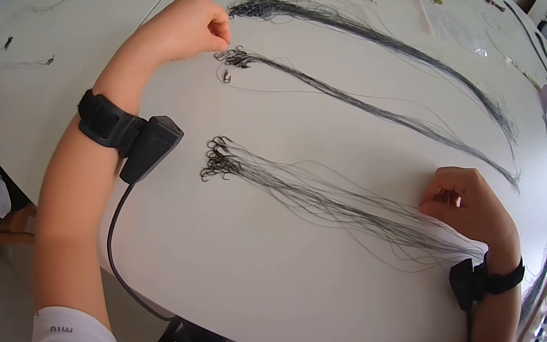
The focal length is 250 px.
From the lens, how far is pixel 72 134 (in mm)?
161

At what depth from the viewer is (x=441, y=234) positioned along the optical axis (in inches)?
9.66

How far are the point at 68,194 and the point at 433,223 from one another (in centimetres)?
38.7

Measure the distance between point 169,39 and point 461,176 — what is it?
31.4 centimetres

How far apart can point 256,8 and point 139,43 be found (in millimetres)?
206

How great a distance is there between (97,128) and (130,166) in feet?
0.159

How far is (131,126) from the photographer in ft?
0.618

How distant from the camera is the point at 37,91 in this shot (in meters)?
0.259

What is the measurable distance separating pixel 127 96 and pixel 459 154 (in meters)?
0.394

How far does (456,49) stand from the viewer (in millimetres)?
302

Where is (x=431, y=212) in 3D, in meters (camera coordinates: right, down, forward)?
(0.173, 0.047, 0.229)

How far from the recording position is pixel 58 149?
6.27 inches

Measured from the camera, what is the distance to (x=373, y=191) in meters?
0.255

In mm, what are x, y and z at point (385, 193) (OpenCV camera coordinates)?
(125, 27, 255)

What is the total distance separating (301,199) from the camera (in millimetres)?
250

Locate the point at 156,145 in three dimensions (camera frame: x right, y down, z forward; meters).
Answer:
(-0.100, -0.021, 0.195)

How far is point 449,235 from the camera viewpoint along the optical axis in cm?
24.4

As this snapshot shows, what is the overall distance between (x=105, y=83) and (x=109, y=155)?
0.067 meters
